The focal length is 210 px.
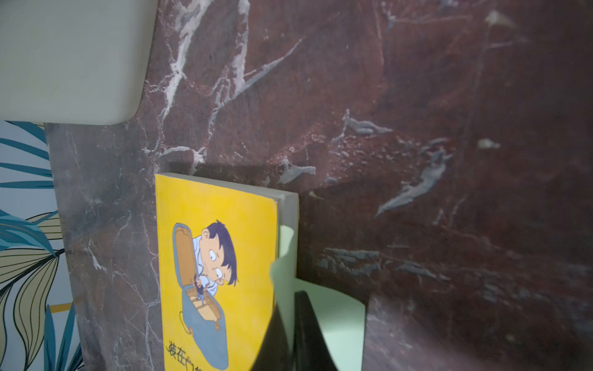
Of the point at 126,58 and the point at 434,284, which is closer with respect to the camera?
the point at 434,284

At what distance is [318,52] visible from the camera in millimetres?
108

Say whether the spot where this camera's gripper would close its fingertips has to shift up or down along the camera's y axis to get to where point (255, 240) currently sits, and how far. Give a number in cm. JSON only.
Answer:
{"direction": "up", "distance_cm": 2.1}

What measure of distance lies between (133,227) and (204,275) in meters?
0.168

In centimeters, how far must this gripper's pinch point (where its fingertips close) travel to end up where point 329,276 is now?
2.9

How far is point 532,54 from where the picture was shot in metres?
0.069

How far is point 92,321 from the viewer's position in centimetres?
40.3

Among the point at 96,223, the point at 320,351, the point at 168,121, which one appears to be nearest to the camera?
the point at 320,351

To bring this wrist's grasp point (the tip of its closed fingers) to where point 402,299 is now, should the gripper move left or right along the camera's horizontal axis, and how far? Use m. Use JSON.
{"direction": "right", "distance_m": 0.051}

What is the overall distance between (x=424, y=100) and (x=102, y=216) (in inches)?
16.53

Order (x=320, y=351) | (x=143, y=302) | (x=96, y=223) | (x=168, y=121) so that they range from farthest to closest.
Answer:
(x=96, y=223) → (x=143, y=302) → (x=168, y=121) → (x=320, y=351)

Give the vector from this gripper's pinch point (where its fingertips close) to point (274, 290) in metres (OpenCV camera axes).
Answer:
(-0.010, 0.003, 0.016)

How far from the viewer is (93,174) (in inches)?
12.74

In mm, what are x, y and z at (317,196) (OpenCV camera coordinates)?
(14, 7, 116)

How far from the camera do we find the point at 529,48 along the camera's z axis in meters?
0.069

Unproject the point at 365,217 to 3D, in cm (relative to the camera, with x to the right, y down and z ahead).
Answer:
(3.6, 1.6, 10.3)

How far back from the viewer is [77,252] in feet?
1.365

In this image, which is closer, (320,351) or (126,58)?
(320,351)

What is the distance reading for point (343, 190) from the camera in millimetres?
107

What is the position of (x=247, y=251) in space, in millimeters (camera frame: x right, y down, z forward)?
(-26, 38, 121)

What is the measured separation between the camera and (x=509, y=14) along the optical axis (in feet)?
0.231

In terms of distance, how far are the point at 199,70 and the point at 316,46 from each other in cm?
10.0

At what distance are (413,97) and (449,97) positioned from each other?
1.2 cm

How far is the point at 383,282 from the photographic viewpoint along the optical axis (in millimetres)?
101

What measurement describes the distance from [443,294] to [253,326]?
10.2 cm

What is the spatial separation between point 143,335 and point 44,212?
487 millimetres

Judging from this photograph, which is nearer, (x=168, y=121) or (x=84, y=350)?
(x=168, y=121)
